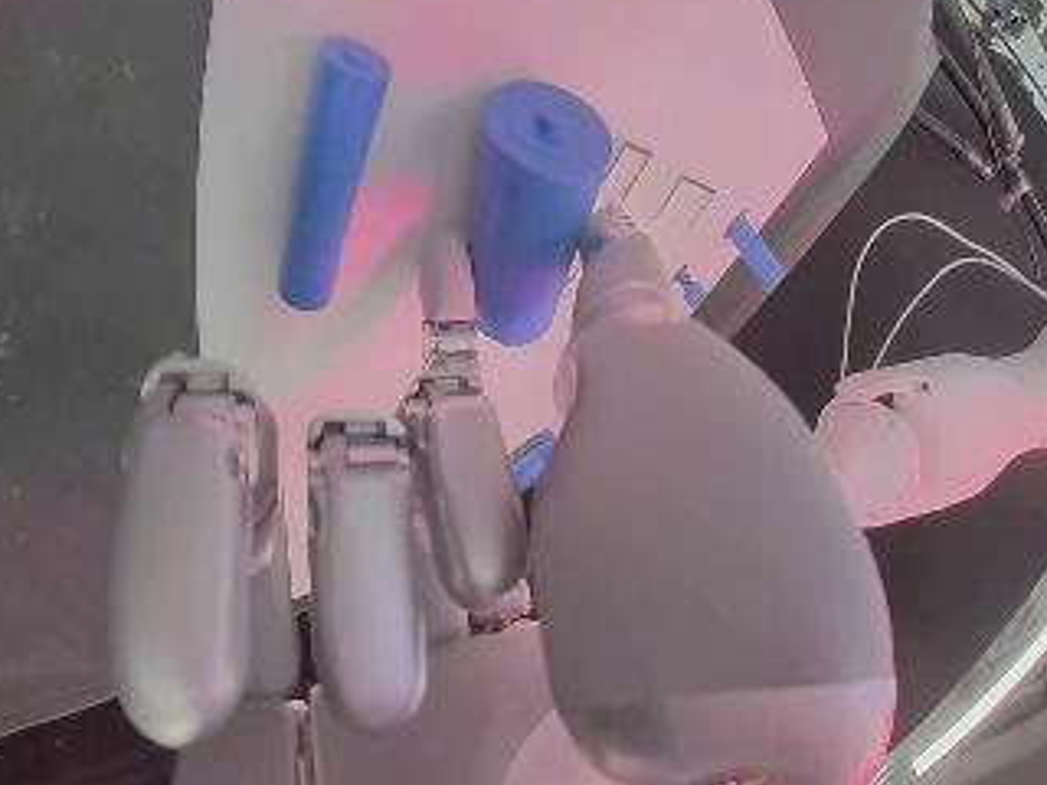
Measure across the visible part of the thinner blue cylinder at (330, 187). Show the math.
True span ≈ 4.9 cm
Endpoints: (308, 307), (357, 43)
Span in pixels = sqrt((357 - 308)^2 + (307 - 43)^2) = 269 px
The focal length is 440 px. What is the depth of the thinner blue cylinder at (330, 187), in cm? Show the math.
Depth = focal length * true span / span in pixels = 440 * 4.9 / 269 = 8.0 cm
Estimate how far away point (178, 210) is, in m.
0.077
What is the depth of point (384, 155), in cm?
10.2
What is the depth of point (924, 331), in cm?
55.6
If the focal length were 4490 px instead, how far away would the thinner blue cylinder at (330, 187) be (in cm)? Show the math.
Depth = focal length * true span / span in pixels = 4490 * 4.9 / 269 = 81.8 cm
